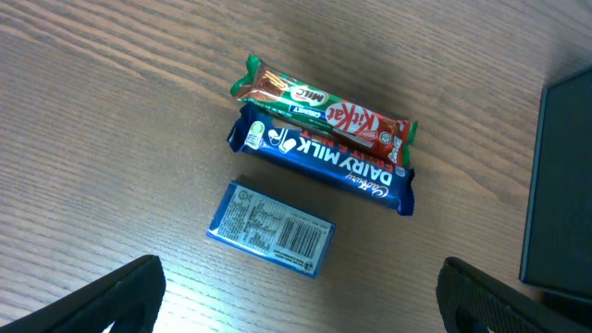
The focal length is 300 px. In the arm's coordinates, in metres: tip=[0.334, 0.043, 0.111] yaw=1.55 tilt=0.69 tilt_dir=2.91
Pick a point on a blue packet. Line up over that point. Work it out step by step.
Blue packet: at (257, 225)
Going straight down, the gripper lands at: (269, 252)
Offset right in the image ≈ -0.008 m
Offset up in the image ≈ 0.017 m
Image right, in the arm's axes = (cos(yaw), sin(yaw)) = (cos(1.55), sin(1.55)) = (0.021, 1.000)
Image up, in the arm's axes = (-sin(yaw), cos(yaw)) = (-1.000, 0.021)
Move = offset right · image right + offset up · image up = -0.008 · (0.021, 1.000) + 0.017 · (-1.000, 0.021) = (-0.017, -0.008) m
Target = tip + move = (0.334, 0.043) + (-0.017, -0.008) = (0.317, 0.035) m
Distance to move = √((-0.017)² + (-0.008)²) = 0.019 m
Lined up before the move (within 0.02 m)? 0.019 < 0.02, so yes
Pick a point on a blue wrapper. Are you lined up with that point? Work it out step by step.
Blue wrapper: at (290, 147)
Going straight down, the gripper lands at: (269, 252)
Offset right in the image ≈ 0.014 m
Offset up in the image ≈ 0.070 m
Image right, in the arm's axes = (cos(yaw), sin(yaw)) = (cos(1.55), sin(1.55)) = (0.021, 1.000)
Image up, in the arm's axes = (-sin(yaw), cos(yaw)) = (-1.000, 0.021)
Move = offset right · image right + offset up · image up = 0.014 · (0.021, 1.000) + 0.070 · (-1.000, 0.021) = (-0.070, 0.015) m
Target = tip + move = (0.334, 0.043) + (-0.070, 0.015) = (0.264, 0.058) m
Distance to move = √((-0.070)² + 0.015²) = 0.072 m
Lined up (within 0.02 m)? 0.072 ≥ 0.02, so no
